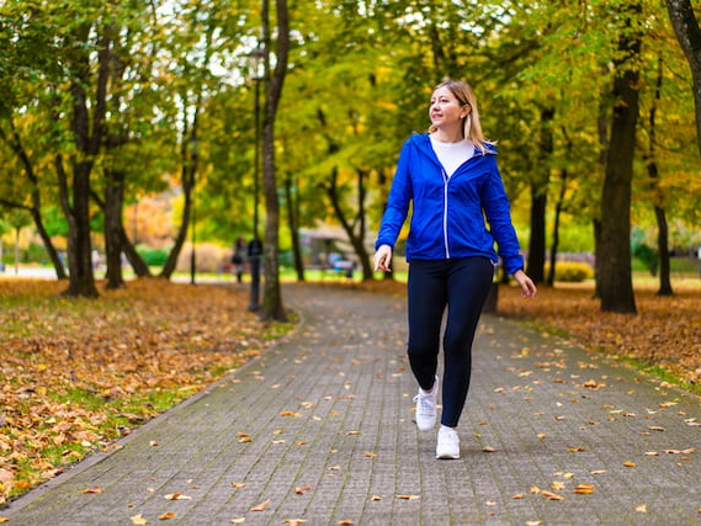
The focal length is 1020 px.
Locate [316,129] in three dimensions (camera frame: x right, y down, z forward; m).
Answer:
(-1.26, -4.87, 37.37)

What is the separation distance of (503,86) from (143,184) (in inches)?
579

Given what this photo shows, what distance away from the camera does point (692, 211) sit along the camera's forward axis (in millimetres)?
29707

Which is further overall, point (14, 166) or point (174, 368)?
point (14, 166)

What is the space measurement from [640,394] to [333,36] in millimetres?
13966

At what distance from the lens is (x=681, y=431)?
7.09 meters

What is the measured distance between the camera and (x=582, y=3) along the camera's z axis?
45.4 ft

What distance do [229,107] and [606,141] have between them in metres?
9.51

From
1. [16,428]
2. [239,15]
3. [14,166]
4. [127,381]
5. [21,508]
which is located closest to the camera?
[21,508]

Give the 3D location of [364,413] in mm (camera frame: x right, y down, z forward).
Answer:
(109, 1207, 8196)

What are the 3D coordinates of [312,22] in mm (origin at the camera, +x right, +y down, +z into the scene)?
(-910, -5724, 24307)

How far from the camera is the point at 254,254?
69.0 ft

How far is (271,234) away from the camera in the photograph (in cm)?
1868

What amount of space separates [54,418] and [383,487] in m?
3.36

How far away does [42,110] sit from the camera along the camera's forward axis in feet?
62.0

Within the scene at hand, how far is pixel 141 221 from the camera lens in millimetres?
73027

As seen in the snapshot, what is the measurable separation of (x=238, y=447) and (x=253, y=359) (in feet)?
20.6

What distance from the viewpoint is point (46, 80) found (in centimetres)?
1273

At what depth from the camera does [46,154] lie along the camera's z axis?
23.8 metres

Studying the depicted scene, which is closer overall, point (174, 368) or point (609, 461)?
point (609, 461)

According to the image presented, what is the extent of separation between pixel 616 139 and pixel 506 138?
11.3ft

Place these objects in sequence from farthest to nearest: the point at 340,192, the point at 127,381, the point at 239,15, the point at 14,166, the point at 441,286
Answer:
the point at 340,192 → the point at 14,166 → the point at 239,15 → the point at 127,381 → the point at 441,286
